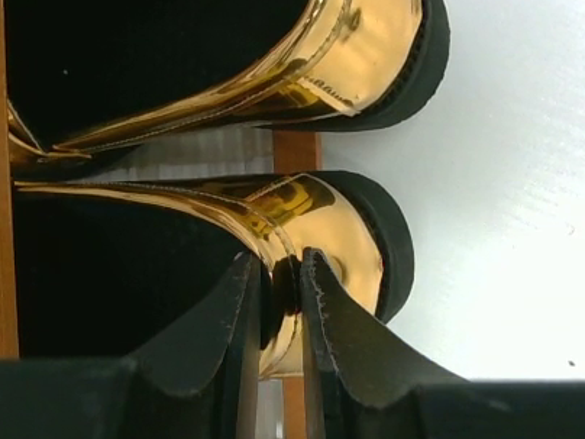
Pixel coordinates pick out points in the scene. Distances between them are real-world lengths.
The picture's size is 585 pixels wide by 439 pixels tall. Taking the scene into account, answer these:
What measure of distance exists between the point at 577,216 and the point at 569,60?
0.208 ft

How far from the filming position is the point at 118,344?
0.174 meters

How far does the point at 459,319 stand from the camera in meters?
0.248

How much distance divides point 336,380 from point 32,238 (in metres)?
0.141

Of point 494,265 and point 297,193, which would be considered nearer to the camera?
point 297,193

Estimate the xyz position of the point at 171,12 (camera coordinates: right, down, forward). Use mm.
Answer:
(-47, -80, 213)

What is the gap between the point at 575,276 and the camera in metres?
0.232

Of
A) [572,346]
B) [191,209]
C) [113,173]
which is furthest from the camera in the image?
[113,173]

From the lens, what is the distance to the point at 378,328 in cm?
9.4

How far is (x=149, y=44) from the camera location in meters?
0.218

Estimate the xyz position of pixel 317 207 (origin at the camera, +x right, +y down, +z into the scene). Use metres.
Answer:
(0.008, -0.004, 0.180)

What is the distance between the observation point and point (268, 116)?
0.173 m

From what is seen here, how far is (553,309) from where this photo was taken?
23.6 cm

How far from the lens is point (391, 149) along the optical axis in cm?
25.2

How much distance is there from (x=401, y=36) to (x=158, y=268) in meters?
0.100

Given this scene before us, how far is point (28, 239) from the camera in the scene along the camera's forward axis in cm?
17.9

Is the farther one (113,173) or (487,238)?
(113,173)

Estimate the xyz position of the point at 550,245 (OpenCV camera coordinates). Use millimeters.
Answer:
(106, 10, 234)

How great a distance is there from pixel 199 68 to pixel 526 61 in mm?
134

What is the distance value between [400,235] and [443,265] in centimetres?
4.8

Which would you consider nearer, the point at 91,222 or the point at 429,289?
the point at 91,222

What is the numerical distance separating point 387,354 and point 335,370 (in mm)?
11

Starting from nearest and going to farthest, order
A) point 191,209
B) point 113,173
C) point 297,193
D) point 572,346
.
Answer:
1. point 191,209
2. point 297,193
3. point 572,346
4. point 113,173
